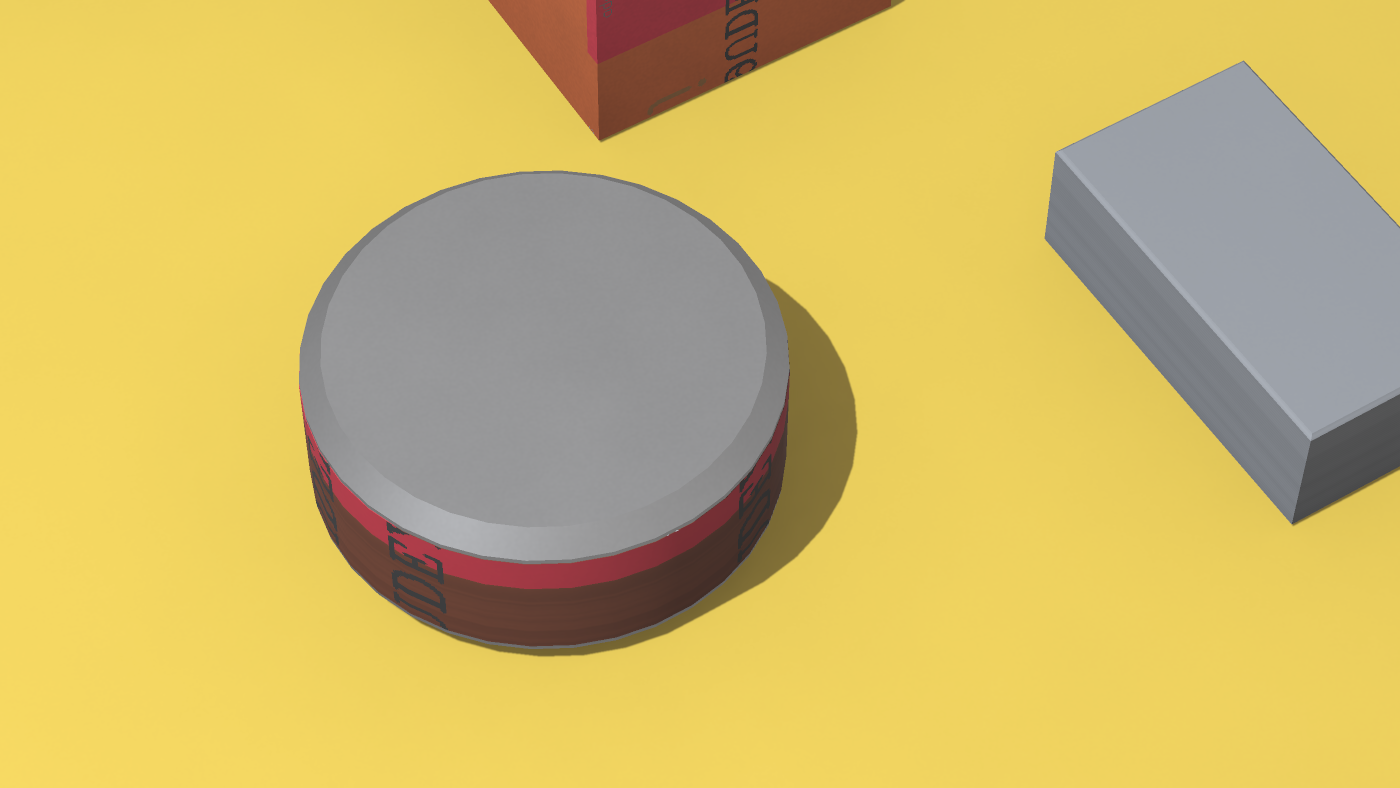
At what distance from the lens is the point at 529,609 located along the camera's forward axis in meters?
0.646

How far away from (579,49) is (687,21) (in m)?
0.021

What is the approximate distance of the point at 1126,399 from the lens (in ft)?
2.278

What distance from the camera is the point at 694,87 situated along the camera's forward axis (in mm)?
734

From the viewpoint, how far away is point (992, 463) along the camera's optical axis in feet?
2.249

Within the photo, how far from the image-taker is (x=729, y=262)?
668 mm

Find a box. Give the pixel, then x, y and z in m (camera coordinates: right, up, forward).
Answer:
(1245, 280), at (0.097, 0.020, 0.677)

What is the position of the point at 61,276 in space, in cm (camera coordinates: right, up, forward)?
(-11.9, 2.2, 71.0)

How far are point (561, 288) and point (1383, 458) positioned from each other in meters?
0.150

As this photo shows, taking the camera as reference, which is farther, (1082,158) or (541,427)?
(1082,158)

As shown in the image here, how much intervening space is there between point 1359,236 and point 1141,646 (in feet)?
0.281

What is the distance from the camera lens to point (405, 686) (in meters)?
0.656

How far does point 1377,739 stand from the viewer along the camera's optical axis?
651 millimetres

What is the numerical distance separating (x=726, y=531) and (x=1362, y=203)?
0.134 meters

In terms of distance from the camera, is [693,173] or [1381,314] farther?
[693,173]

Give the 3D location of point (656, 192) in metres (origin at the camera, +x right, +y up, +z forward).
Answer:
(-0.008, 0.036, 0.681)

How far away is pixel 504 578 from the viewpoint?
64.0cm
